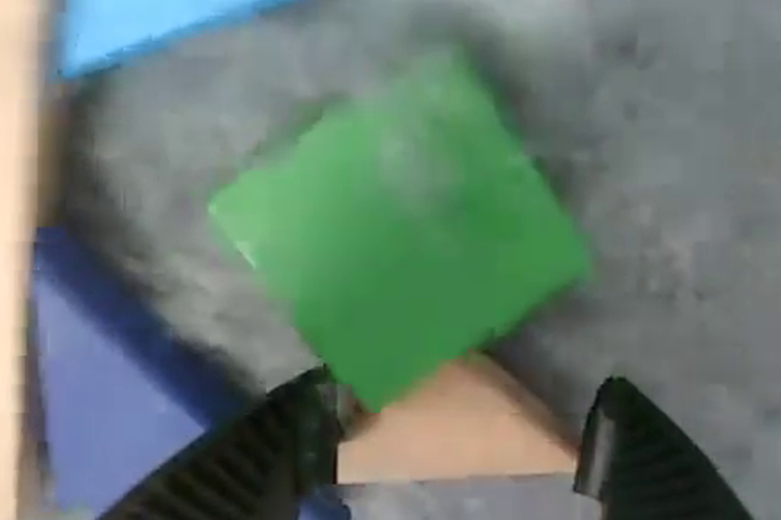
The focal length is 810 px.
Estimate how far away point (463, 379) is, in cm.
11.2
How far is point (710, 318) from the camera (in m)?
0.115
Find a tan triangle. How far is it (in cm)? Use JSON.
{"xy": [453, 445], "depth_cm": 11.8}
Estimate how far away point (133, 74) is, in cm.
10.1
